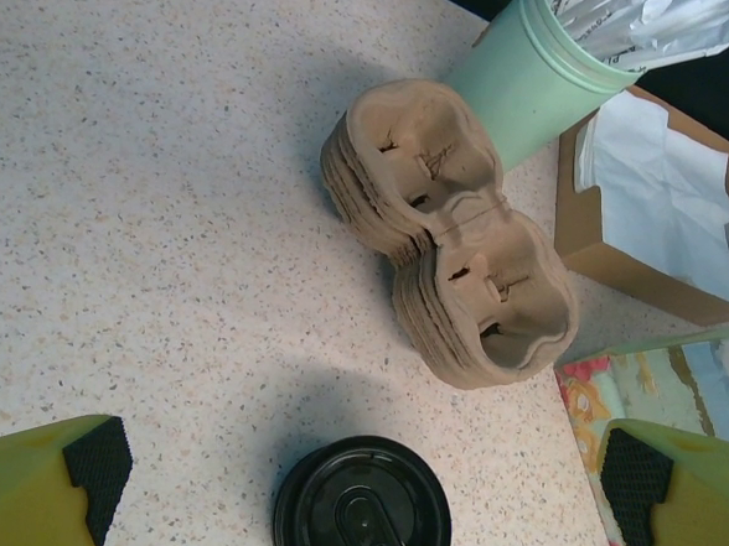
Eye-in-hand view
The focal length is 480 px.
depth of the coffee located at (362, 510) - 27.7cm
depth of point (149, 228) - 32.7cm
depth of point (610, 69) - 32.4cm
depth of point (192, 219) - 34.0cm
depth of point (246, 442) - 31.1cm
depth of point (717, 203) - 52.6cm
